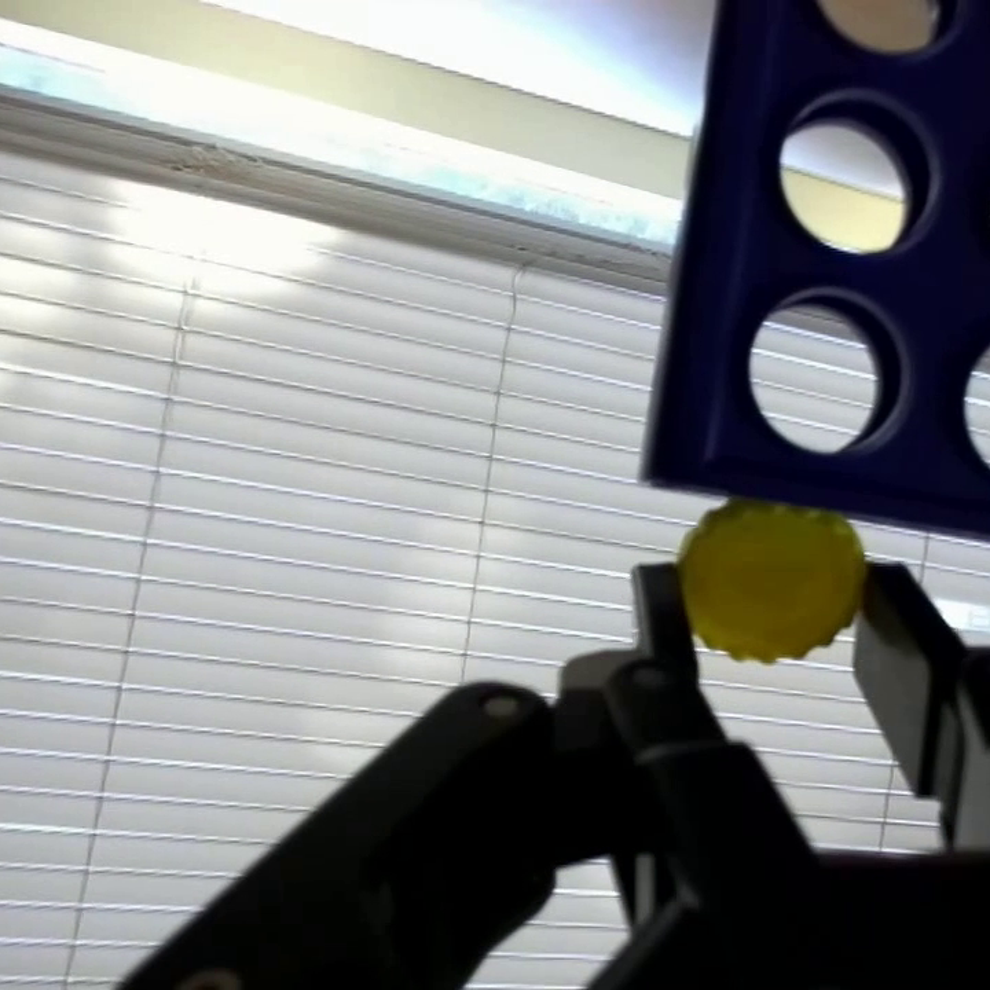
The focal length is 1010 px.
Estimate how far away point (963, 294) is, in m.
0.16
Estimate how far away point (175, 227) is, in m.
0.59
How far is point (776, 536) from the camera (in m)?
0.16
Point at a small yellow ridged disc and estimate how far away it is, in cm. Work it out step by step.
Position in the image: (769, 554)
Edges: (678, 571), (859, 595)
Apparent size = √((859 - 678)² + (595 - 571)²) = 183 px
Actual size ≈ 2.9 cm
Depth = focal length × actual size / apparent size = 1010 × 2.9 / 183 = 16.0 cm
